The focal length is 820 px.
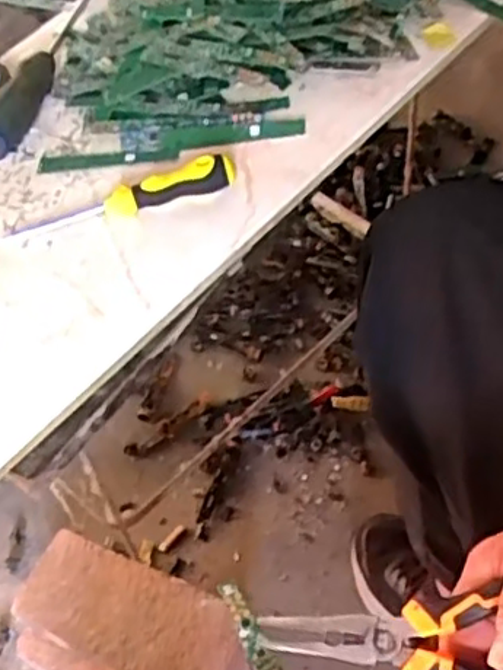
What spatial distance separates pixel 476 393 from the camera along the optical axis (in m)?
0.452

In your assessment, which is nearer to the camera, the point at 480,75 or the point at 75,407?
the point at 75,407

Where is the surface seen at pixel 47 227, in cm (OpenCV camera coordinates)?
(-13.4, -6.9, 54.0)

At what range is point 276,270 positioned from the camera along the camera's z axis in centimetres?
104.6

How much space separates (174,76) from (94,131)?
67mm

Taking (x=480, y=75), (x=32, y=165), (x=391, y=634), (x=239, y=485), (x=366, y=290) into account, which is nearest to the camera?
(x=391, y=634)

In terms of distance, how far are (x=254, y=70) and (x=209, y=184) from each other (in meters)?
0.099

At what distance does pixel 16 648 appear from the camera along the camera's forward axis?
2.551 feet

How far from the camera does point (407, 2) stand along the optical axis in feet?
2.032

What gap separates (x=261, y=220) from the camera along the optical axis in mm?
537

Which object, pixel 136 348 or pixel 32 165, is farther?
pixel 32 165

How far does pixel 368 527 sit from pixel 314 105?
42.7 cm

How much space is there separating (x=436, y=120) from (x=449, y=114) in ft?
0.064

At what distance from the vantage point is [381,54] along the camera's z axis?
611mm

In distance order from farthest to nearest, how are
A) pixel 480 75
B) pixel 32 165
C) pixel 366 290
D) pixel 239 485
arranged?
pixel 480 75 → pixel 239 485 → pixel 32 165 → pixel 366 290

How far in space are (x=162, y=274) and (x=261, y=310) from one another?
20.52 inches

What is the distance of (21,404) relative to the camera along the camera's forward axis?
46.6cm

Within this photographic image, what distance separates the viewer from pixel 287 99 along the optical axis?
59.5 centimetres

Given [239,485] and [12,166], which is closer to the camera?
[12,166]

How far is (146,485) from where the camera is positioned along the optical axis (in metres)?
0.913

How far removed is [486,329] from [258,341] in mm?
558

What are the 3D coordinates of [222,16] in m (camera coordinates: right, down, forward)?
(-0.022, -0.218, 0.603)

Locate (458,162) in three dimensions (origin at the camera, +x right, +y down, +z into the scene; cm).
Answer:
(26.0, -21.4, 110.4)
